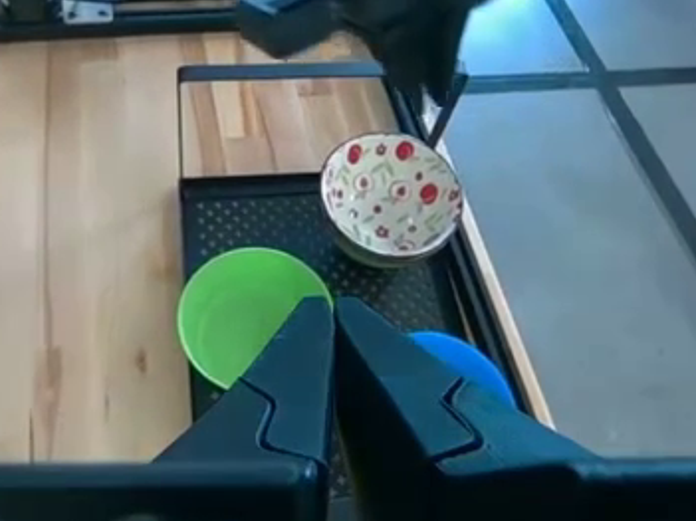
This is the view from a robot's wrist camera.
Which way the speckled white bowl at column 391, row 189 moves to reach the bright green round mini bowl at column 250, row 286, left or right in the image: left.
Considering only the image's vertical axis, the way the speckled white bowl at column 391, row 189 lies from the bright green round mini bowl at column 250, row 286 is up.
